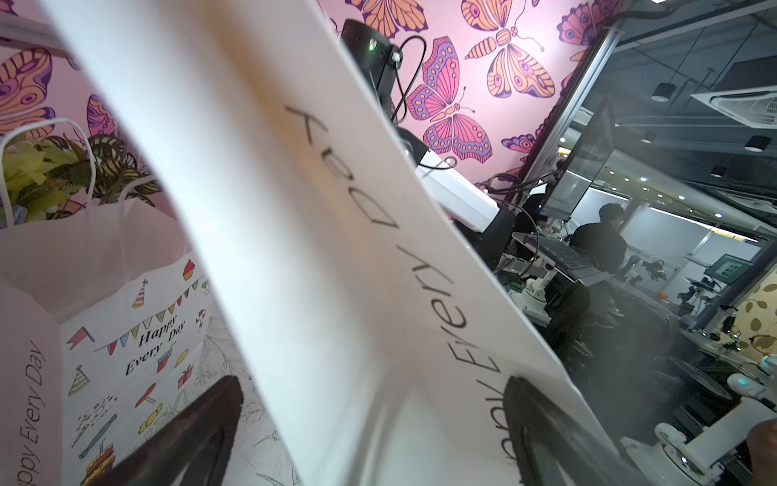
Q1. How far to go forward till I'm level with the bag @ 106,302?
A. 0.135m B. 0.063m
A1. A. 0.135m

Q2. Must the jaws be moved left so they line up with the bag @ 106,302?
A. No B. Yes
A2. B. Yes

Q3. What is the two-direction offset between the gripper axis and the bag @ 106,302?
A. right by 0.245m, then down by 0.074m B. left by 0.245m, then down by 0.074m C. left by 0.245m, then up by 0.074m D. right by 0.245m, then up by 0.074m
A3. B. left by 0.245m, then down by 0.074m

